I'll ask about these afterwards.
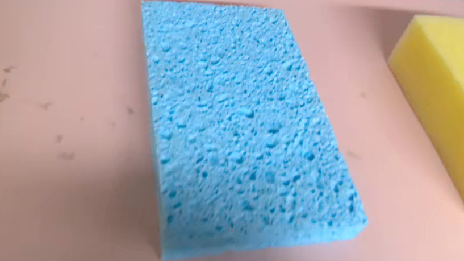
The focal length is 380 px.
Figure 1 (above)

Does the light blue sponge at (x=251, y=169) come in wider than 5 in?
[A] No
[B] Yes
[A]

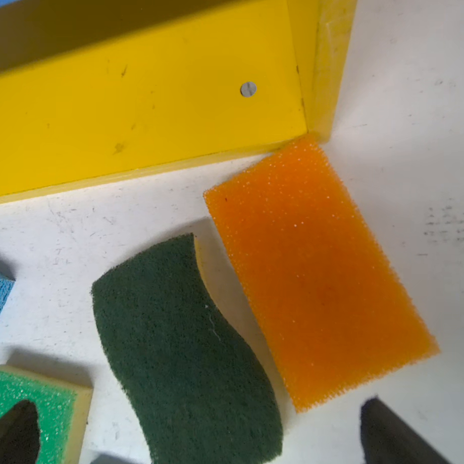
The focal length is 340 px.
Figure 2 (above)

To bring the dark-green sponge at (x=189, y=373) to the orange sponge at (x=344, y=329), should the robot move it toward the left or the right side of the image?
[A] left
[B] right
[B]

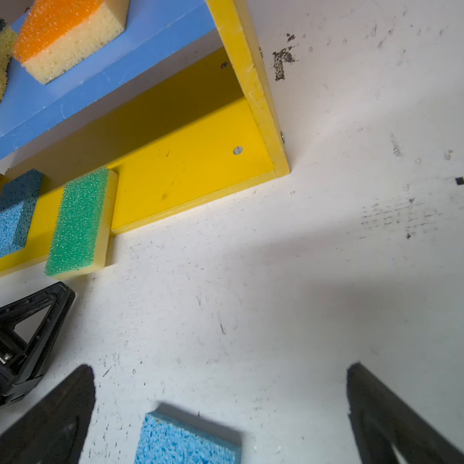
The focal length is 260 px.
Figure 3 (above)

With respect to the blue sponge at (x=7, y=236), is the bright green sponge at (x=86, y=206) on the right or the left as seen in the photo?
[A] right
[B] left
[A]

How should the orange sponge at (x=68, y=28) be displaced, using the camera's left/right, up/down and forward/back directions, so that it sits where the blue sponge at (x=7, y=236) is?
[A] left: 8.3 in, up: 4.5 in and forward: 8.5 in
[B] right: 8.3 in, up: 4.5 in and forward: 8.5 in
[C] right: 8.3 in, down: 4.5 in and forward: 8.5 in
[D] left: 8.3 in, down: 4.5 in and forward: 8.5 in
[D]

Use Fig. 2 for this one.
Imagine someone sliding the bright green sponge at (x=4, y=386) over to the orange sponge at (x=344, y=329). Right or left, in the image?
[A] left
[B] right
[B]

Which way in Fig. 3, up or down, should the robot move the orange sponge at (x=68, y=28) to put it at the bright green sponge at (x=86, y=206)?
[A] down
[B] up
[A]

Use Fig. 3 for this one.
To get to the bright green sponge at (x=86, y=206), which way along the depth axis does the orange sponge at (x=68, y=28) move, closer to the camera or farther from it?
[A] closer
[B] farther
[B]

